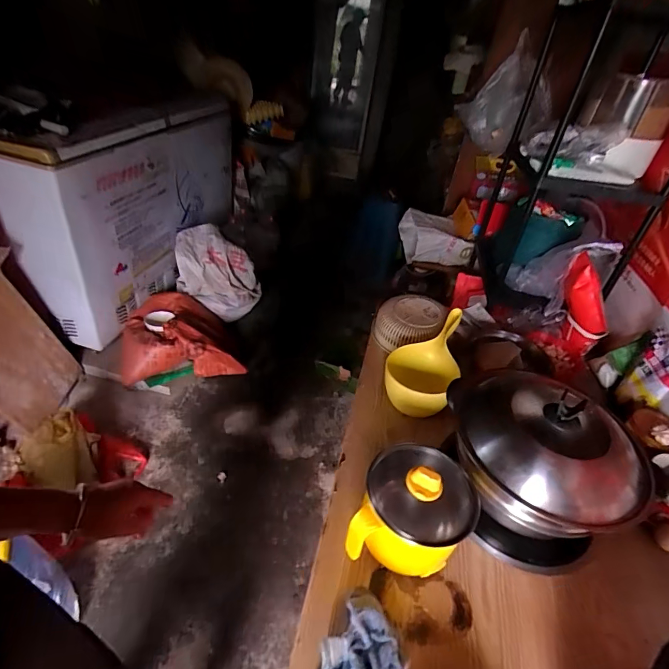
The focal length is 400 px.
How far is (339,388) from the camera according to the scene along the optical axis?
188.6 cm

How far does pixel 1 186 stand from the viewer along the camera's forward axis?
3.957 ft

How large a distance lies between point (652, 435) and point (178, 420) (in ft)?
5.02

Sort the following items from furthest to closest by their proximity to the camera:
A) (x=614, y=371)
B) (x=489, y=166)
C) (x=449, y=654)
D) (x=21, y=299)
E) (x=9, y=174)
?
1. (x=489, y=166)
2. (x=21, y=299)
3. (x=9, y=174)
4. (x=614, y=371)
5. (x=449, y=654)

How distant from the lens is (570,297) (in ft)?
3.66

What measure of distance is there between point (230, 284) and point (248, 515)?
1020 mm

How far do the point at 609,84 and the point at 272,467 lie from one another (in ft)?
5.29

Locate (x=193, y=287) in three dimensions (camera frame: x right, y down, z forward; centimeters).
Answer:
(-67.5, -22.4, 190.8)

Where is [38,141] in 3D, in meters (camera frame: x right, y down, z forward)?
(-0.853, -0.556, 1.148)

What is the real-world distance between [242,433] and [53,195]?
1.04 m

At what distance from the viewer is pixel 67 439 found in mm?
1259

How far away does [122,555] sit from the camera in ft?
4.03

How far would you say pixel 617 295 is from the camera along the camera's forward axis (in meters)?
1.13

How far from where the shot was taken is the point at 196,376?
5.751 ft

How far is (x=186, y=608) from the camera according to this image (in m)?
1.14

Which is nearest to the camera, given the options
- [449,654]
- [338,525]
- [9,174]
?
[449,654]

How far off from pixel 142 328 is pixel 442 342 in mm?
1354

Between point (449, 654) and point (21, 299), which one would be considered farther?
point (21, 299)

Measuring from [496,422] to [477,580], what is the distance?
261 millimetres

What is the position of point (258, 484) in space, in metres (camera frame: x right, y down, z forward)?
(-0.283, 0.556, 1.479)

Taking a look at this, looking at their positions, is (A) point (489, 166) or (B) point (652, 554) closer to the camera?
(B) point (652, 554)

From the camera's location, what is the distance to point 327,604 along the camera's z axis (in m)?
0.60

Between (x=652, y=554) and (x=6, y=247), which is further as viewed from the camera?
(x=6, y=247)
